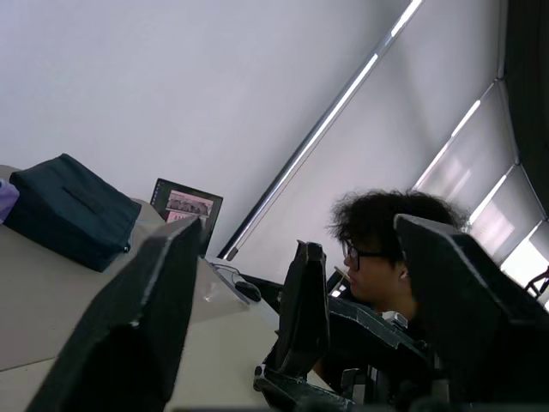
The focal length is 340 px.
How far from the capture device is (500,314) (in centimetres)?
6.0

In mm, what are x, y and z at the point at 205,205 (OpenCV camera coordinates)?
(-211, 6, 1038)

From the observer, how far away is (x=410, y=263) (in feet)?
0.322

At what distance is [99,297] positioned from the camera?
0.218ft

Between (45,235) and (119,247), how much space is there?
3.62 inches

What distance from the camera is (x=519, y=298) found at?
6.2 cm

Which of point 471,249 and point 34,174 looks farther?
point 34,174

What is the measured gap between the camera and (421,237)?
0.298 ft

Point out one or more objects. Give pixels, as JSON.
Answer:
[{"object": "person", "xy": [386, 233]}]

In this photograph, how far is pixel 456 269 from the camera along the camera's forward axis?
2.85 inches

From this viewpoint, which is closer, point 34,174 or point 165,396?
point 165,396

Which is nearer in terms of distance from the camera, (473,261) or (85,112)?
(473,261)

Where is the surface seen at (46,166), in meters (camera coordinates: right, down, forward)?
(-0.363, -0.060, 0.533)

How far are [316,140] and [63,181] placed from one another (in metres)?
1.103

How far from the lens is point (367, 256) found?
76.3 cm

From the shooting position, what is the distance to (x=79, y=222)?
0.448 meters

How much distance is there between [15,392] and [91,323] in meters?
0.288

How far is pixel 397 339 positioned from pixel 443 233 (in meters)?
0.101
